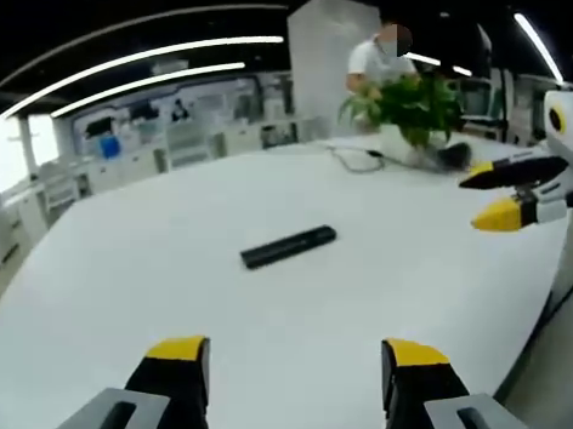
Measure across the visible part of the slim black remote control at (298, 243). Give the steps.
Actual span: about 15.1 cm
Endpoints: (243, 262), (337, 231)
Apparent span = sqrt((337 - 243)^2 + (262 - 231)^2) = 99 px
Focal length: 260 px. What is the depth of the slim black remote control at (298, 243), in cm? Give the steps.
Depth = focal length * actual span / apparent span = 260 * 15.1 / 99 = 39.7 cm
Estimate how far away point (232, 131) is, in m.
2.73
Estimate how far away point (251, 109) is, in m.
3.56
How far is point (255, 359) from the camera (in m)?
0.21
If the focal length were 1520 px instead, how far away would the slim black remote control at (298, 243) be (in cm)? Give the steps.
Depth = focal length * actual span / apparent span = 1520 * 15.1 / 99 = 231.8 cm
